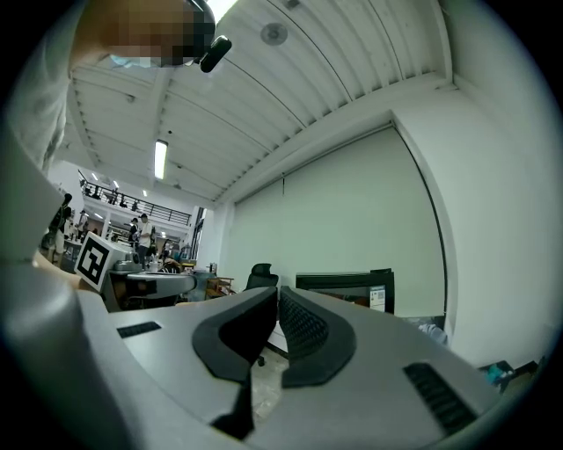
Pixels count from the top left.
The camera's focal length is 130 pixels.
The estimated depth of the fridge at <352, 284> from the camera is 42 centimetres.
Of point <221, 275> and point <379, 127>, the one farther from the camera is point <221, 275>.
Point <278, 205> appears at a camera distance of 216 centimetres.
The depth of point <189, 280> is 16 centimetres.
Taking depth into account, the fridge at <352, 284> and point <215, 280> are 268 centimetres apart.
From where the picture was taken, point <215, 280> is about 236 centimetres away.
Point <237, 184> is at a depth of 294 centimetres.
